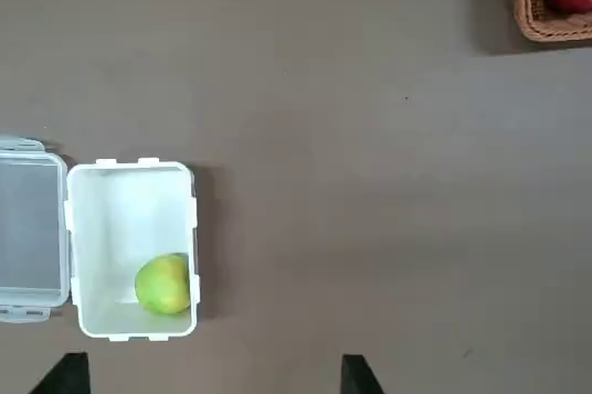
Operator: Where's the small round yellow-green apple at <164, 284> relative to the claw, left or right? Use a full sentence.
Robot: Relative to my fingers, the small round yellow-green apple at <164, 284> is on my left.
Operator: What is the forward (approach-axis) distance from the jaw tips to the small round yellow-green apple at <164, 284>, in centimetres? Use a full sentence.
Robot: Looking down the gripper's axis, the fingertips are behind the small round yellow-green apple at <164, 284> by 40.2 centimetres.
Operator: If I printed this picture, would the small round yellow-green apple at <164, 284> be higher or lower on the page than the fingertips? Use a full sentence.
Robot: The small round yellow-green apple at <164, 284> is higher in the picture.
